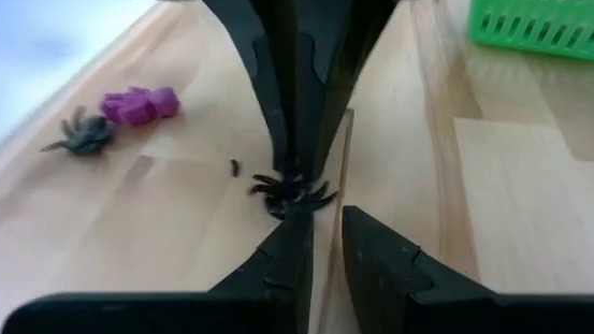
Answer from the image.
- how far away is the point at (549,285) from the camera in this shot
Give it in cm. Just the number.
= 10.2
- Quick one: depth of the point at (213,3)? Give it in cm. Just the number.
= 11.3
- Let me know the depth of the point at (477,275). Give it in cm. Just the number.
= 10.5
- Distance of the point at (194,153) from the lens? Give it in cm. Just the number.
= 14.6
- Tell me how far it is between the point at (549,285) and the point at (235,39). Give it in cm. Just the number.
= 12.5
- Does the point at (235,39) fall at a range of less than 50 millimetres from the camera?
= No
